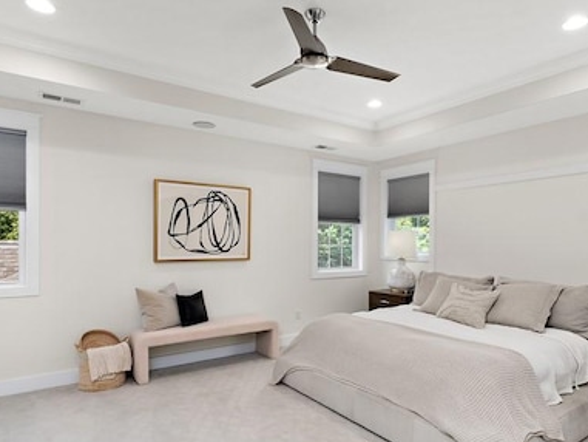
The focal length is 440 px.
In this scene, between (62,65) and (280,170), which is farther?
(280,170)

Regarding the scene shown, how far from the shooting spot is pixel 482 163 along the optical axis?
482cm

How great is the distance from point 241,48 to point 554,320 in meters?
3.36

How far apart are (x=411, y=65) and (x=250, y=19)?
1.42 meters

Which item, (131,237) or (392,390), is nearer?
(392,390)

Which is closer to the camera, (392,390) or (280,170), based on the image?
(392,390)

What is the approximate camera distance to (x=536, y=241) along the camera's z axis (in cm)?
426

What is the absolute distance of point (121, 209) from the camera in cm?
446

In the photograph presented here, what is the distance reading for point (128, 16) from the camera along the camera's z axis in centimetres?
305

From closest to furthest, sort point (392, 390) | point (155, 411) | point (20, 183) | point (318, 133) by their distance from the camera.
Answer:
point (392, 390) < point (155, 411) < point (20, 183) < point (318, 133)

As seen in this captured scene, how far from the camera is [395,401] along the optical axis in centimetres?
276

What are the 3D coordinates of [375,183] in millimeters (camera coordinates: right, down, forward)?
(1188, -528, 6252)

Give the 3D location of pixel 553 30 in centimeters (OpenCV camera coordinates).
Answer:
(179, -131, 297)

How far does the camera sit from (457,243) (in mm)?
5025

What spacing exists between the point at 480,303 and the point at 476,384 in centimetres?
142

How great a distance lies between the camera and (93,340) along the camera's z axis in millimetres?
4114

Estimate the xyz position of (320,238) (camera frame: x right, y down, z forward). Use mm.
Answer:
(375, 249, 5929)

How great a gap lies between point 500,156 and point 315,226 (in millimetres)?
2339

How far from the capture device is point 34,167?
4.04 m

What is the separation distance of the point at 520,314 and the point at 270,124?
2.97 meters

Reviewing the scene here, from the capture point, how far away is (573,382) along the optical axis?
294cm

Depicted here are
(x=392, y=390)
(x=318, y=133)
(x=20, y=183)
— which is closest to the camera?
(x=392, y=390)

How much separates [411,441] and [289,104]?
334 cm
